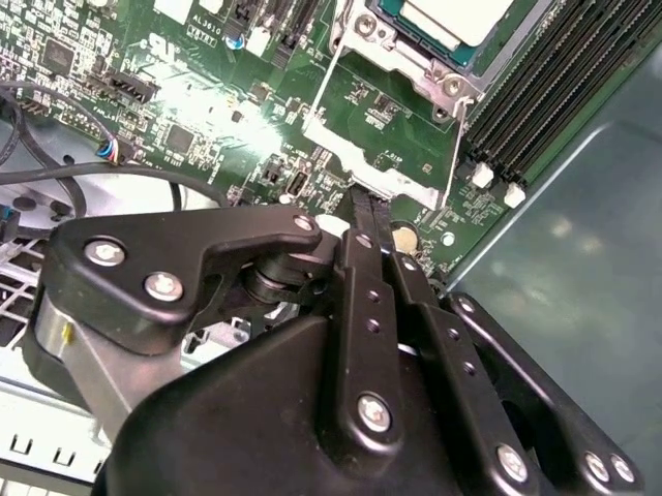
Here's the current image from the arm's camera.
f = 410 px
the metal-rimmed socket at (439, 87) to the cpu at (454, 17) dist ... 28 mm.
pixel (428, 316) vs the cpu at (454, 17) closest ... Pixel (428, 316).
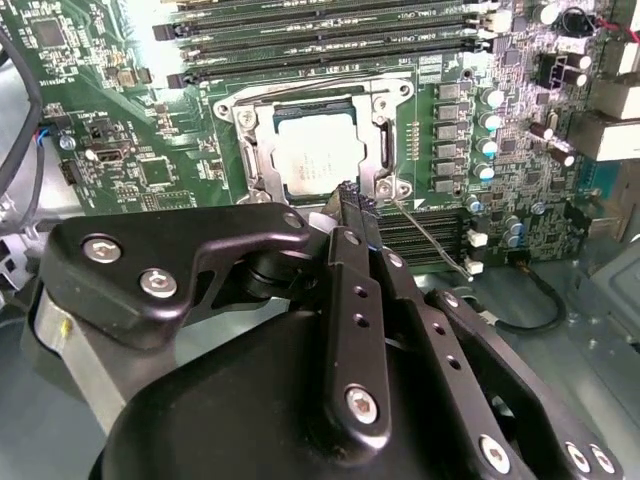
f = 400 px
the cpu at (318, 154) to pixel (389, 181) dist ... 44 mm.
pixel (389, 181) vs pixel (209, 360) closest ... Pixel (209, 360).
